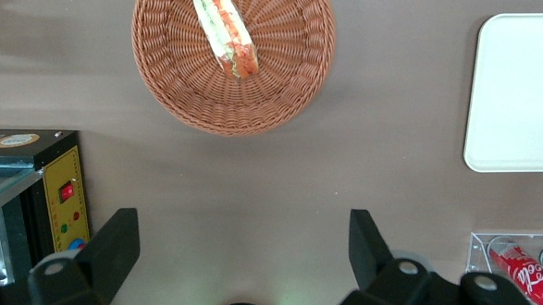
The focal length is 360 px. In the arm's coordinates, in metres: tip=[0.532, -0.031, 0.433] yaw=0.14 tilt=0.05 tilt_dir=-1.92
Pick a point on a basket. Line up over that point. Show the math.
Basket: at (290, 72)
Going straight down, the gripper lands at: (270, 77)
Offset right in the image ≈ 0.032 m
Offset up in the image ≈ 0.008 m
Image right, in the arm's axes = (cos(yaw), sin(yaw)) = (cos(0.14), sin(0.14)) = (0.990, 0.140)
Image up, in the arm's axes = (-sin(yaw), cos(yaw)) = (-0.140, 0.990)
Move = offset right × image right + offset up × image up = 0.032 × (0.990, 0.140) + 0.008 × (-0.140, 0.990) = (0.031, 0.012) m
Goal = tip + move = (0.532, -0.031) + (0.031, 0.012) = (0.563, -0.019) m
Distance to move = √(0.031² + 0.012²) = 0.033 m
Lined up already (within 0.02 m)? 0.033 ≥ 0.02, so no
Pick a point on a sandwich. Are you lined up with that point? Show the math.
Sandwich: at (225, 30)
Going straight down, the gripper lands at: (270, 77)
Offset right in the image ≈ -0.056 m
Offset up in the image ≈ 0.077 m
Image right, in the arm's axes = (cos(yaw), sin(yaw)) = (cos(0.14), sin(0.14)) = (0.990, 0.140)
Image up, in the arm's axes = (-sin(yaw), cos(yaw)) = (-0.140, 0.990)
Move = offset right × image right + offset up × image up = -0.056 × (0.990, 0.140) + 0.077 × (-0.140, 0.990) = (-0.066, 0.068) m
Goal = tip + move = (0.532, -0.031) + (-0.066, 0.068) = (0.466, 0.037) m
Distance to move = √((-0.066)² + 0.068²) = 0.095 m
Lined up (within 0.02 m)? 0.095 ≥ 0.02, so no
